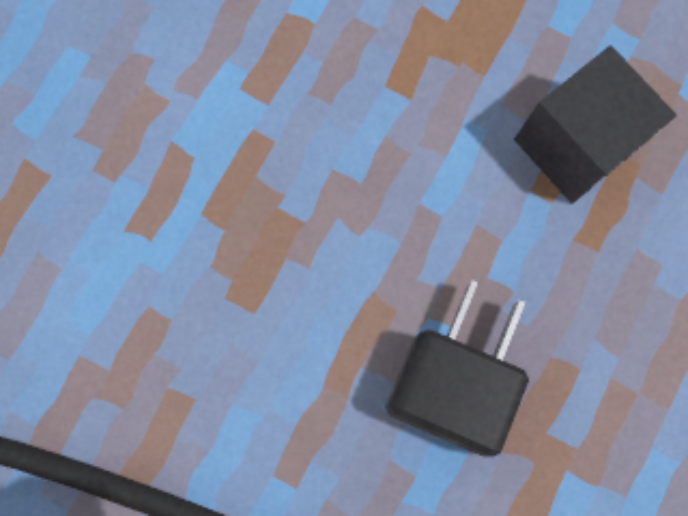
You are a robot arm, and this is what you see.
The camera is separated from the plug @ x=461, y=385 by 7.1 in.
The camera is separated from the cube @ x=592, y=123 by 7.5 in.
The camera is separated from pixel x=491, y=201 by 8.3 in.
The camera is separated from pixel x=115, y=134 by 8.3 in.
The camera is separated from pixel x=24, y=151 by 8.2 in.
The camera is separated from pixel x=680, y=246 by 8.2 in.
